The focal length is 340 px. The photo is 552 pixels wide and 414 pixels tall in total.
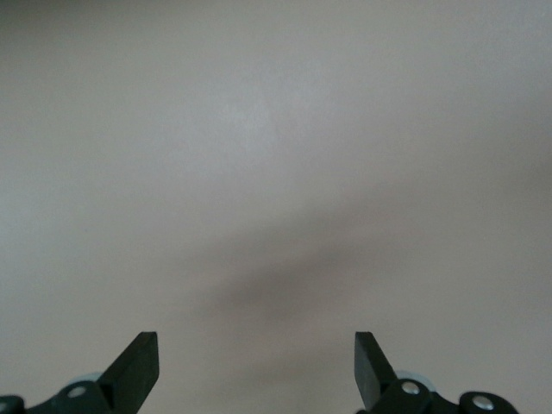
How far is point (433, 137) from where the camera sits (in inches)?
19.30

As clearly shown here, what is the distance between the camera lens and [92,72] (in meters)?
0.465

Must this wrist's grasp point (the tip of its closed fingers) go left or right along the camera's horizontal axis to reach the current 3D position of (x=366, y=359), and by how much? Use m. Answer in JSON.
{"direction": "right", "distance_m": 0.044}

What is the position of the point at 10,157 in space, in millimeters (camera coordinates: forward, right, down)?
(479, -387, -77)

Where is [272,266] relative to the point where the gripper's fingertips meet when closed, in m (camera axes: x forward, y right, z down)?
(0.346, 0.000, 0.023)

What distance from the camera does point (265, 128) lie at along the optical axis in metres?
0.482

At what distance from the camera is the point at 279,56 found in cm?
46.9

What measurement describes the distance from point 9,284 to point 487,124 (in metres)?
0.758

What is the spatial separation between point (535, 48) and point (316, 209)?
0.388 meters

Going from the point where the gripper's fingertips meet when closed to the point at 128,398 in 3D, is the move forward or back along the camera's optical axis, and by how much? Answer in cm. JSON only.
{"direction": "back", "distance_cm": 4.3}

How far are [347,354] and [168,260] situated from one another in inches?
12.53

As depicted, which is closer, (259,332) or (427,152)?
(427,152)

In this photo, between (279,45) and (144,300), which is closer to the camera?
(279,45)

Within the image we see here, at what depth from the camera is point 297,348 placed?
530 millimetres

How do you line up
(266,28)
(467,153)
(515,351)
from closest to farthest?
1. (266,28)
2. (467,153)
3. (515,351)

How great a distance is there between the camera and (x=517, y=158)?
19.59 inches

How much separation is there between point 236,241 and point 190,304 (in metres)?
0.124

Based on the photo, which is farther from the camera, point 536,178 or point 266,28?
point 536,178

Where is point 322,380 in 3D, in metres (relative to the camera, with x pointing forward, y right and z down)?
(0.539, 0.070, 0.276)

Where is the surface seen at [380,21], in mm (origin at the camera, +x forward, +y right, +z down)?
(466, 144, -267)

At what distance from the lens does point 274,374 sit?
1.756 ft

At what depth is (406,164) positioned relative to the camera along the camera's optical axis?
1.623ft

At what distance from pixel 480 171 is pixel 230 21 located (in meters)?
0.425

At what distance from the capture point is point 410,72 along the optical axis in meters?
0.477

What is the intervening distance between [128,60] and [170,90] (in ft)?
0.226

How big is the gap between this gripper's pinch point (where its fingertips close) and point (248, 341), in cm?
39.2

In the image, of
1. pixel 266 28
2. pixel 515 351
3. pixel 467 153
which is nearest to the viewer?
pixel 266 28
